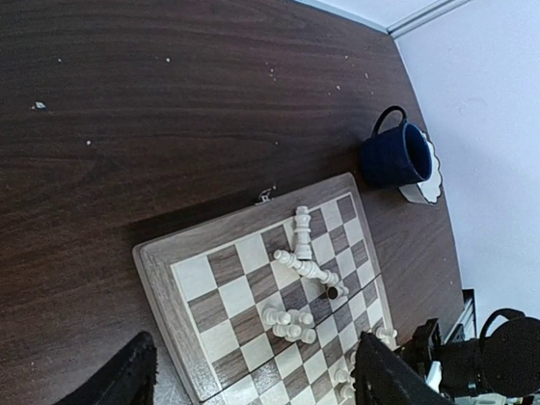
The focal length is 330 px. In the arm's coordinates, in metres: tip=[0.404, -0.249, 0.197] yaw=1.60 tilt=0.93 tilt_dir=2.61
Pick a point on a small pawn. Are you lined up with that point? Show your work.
Small pawn: at (271, 315)
Going straight down, the gripper lands at: (122, 306)
Offset right in the image ≈ 0.130 m
Offset up in the image ≈ -0.007 m
Image right, in the arm's axes = (cos(yaw), sin(yaw)) = (cos(1.60), sin(1.60)) = (-0.029, 1.000)
Image up, in the arm's axes = (-sin(yaw), cos(yaw)) = (-1.000, -0.029)
Move = offset right × image right + offset up × image up = 0.130 × (-0.029, 1.000) + (-0.007) × (-1.000, -0.029) = (0.003, 0.130) m
Target = tip + move = (0.404, -0.249) + (0.003, 0.130) = (0.407, -0.119) m
Length of the move = √(0.003² + 0.130²) = 0.130 m
Lined up (within 0.02 m)? 0.130 ≥ 0.02, so no
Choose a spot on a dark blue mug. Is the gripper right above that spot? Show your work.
Dark blue mug: at (395, 156)
Going straight down, the gripper lands at: (122, 306)
Offset right in the image ≈ 0.317 m
Offset up in the image ≈ 0.186 m
Image right, in the arm's axes = (cos(yaw), sin(yaw)) = (cos(1.60), sin(1.60)) = (-0.029, 1.000)
Image up, in the arm's axes = (-sin(yaw), cos(yaw)) = (-1.000, -0.029)
Move = offset right × image right + offset up × image up = 0.317 × (-0.029, 1.000) + 0.186 × (-1.000, -0.029) = (-0.195, 0.312) m
Target = tip + move = (0.404, -0.249) + (-0.195, 0.312) = (0.209, 0.063) m
Length of the move = √((-0.195)² + 0.312²) = 0.368 m
Lined up (within 0.02 m)? 0.368 ≥ 0.02, so no
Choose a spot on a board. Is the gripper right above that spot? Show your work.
Board: at (211, 275)
Going straight down, the gripper lands at: (122, 306)
Offset right in the image ≈ 0.069 m
Offset up in the image ≈ 0.030 m
Image right, in the arm's axes = (cos(yaw), sin(yaw)) = (cos(1.60), sin(1.60)) = (-0.029, 1.000)
Image up, in the arm's axes = (-sin(yaw), cos(yaw)) = (-1.000, -0.029)
Move = offset right × image right + offset up × image up = 0.069 × (-0.029, 1.000) + 0.030 × (-1.000, -0.029) = (-0.032, 0.068) m
Target = tip + move = (0.404, -0.249) + (-0.032, 0.068) = (0.372, -0.181) m
Length of the move = √((-0.032)² + 0.068²) = 0.075 m
Lined up (within 0.02 m)? 0.075 ≥ 0.02, so no
